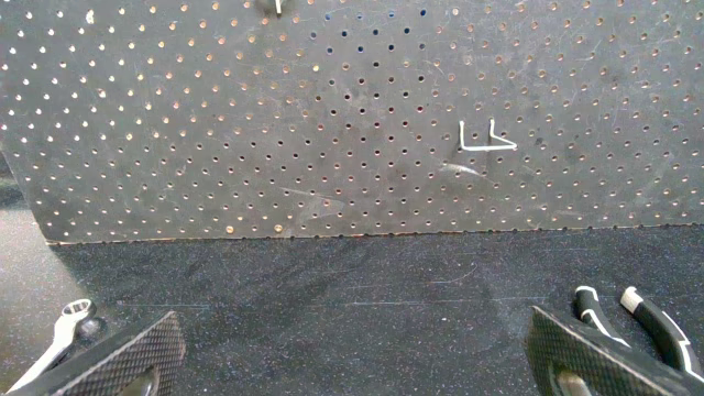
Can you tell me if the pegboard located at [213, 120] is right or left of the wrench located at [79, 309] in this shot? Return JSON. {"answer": "right"}
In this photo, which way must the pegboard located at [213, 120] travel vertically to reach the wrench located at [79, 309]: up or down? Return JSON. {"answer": "down"}
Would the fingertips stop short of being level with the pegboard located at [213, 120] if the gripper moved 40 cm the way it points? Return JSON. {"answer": false}
